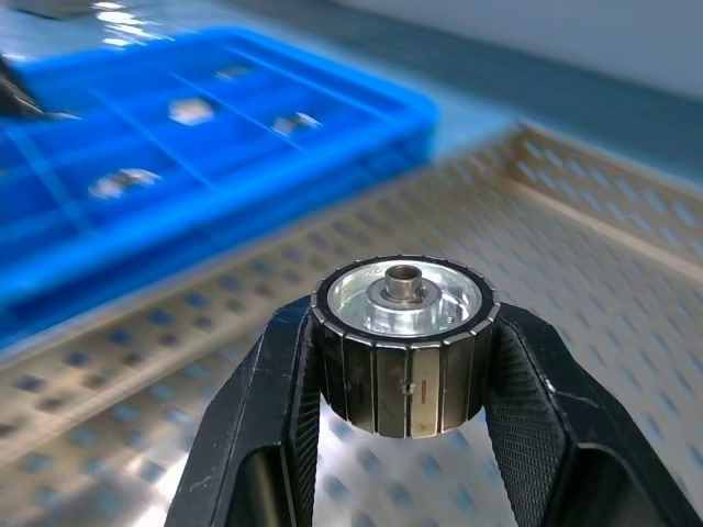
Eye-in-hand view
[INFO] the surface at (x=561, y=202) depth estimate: 0.28 metres
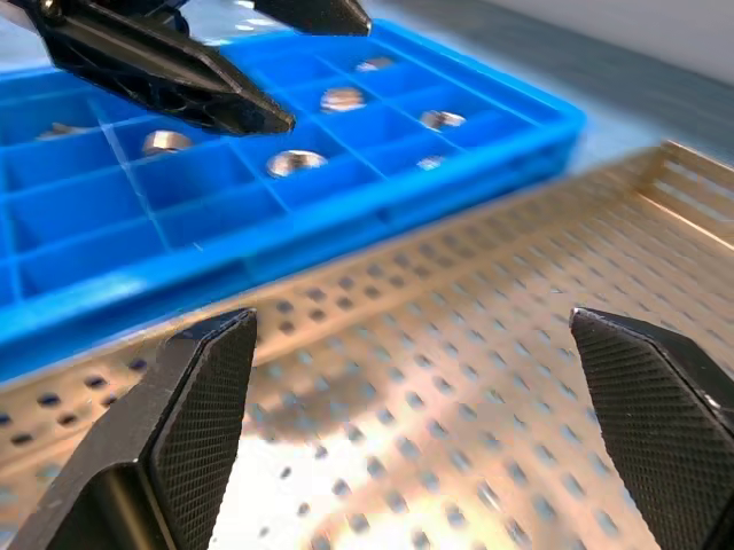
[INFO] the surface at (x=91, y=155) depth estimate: 0.27 metres
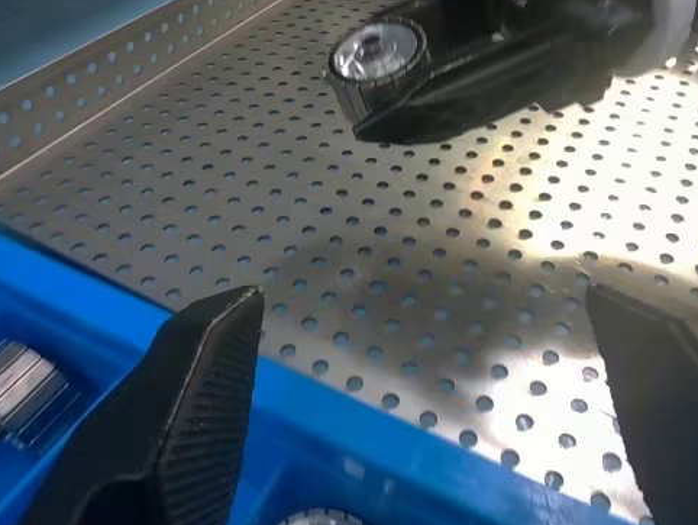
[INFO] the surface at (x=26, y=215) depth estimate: 0.30 metres
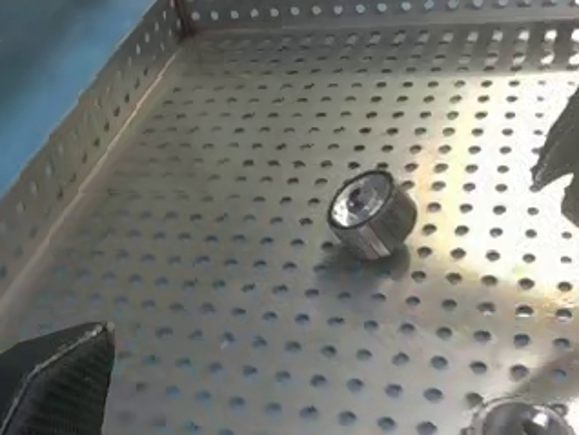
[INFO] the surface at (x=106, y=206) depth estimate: 0.40 metres
